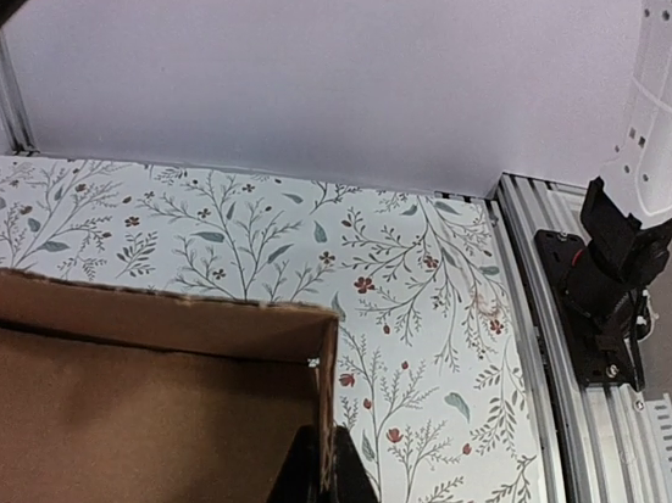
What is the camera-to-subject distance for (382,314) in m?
0.36

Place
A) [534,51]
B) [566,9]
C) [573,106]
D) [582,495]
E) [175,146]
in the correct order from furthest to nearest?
[175,146] → [573,106] → [534,51] → [566,9] → [582,495]

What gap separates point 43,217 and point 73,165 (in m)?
0.10

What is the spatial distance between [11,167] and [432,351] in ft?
1.89

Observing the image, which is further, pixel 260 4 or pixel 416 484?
pixel 260 4

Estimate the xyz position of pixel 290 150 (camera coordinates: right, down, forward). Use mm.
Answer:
(-58, -131, 524)

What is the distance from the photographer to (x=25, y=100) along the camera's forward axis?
1.568ft

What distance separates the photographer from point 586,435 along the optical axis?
11.33 inches

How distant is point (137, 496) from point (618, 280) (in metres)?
0.39

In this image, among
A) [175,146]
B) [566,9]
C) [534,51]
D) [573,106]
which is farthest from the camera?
[175,146]

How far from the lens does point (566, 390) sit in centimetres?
32.2

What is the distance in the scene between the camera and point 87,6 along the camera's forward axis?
15.18 inches

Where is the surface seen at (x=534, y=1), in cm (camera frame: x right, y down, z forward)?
(22.2, -27.1, 36.5)

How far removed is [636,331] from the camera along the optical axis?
35.6cm

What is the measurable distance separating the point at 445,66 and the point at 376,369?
0.34 metres

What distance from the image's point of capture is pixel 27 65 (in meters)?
0.44

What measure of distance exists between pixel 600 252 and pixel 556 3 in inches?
10.94

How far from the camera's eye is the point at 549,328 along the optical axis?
14.68 inches

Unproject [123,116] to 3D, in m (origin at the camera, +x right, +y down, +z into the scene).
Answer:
(-0.290, -0.183, 0.496)

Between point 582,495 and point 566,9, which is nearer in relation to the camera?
point 582,495

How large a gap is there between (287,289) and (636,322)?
36.4 cm

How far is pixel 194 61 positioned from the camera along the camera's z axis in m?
0.44

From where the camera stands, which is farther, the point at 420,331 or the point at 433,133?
the point at 433,133
